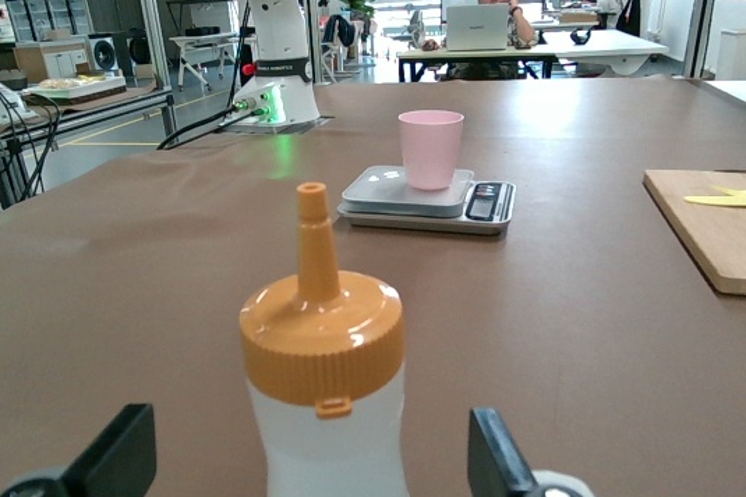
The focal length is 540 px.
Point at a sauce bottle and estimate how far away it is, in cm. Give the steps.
Location: (328, 442)
Edges: (247, 375), (403, 365)
Size in pixels = √((403 - 247)² + (375 - 365)²) = 156 px
Actual size ≈ 4.9 cm
Depth = focal length · actual size / size in pixels = 540 · 4.9 / 156 = 17.0 cm
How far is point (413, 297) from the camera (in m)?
0.486
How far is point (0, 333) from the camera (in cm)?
46.4
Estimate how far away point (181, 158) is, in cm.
101.0
